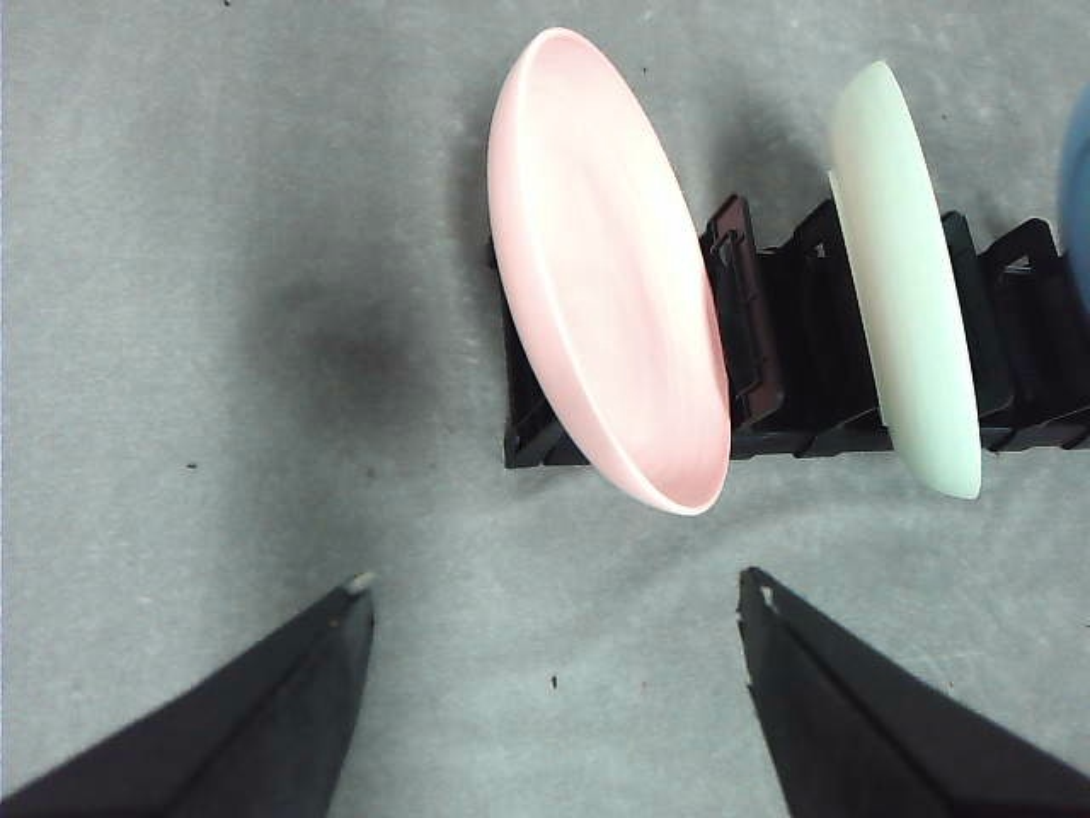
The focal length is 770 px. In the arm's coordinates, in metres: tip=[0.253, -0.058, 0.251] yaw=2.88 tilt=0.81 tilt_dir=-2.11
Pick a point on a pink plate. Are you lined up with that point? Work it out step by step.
Pink plate: pixel (605, 275)
Going straight down, the gripper lands at: (410, 693)
Gap right in the image ~ 0.062 m
Gap up in the image ~ 0.164 m
Image right, in the arm's axes = (cos(yaw), sin(yaw)) = (cos(2.88), sin(2.88)) = (-0.966, 0.259)
Image up, in the arm's axes = (-sin(yaw), cos(yaw)) = (-0.259, -0.966)
Move = gap right * image right + gap up * image up = 0.062 * (-0.966, 0.259) + 0.164 * (-0.259, -0.966) = (-0.102, -0.142) m
New position = tip + move = (0.253, -0.058) + (-0.102, -0.142) = (0.151, -0.200) m
Distance to move = sqrt((-0.102)**2 + (-0.142)**2) = 0.175 m
Lined up (within 0.02 m)? 0.175 >= 0.02, so no
